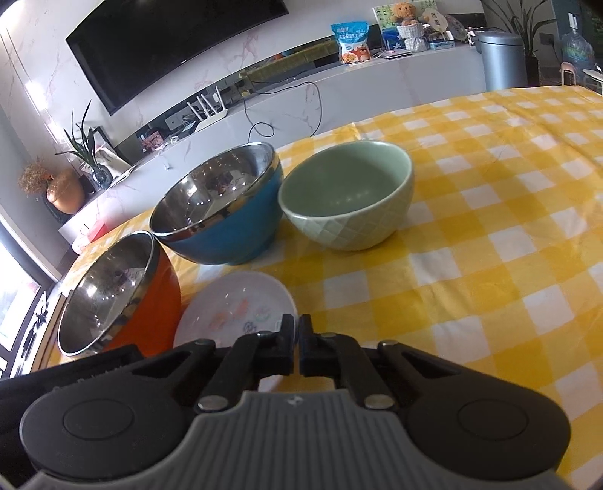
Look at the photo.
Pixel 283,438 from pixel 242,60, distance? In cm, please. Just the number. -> 161.8
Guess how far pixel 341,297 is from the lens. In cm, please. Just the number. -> 17.9
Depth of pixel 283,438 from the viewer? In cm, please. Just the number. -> 4.5
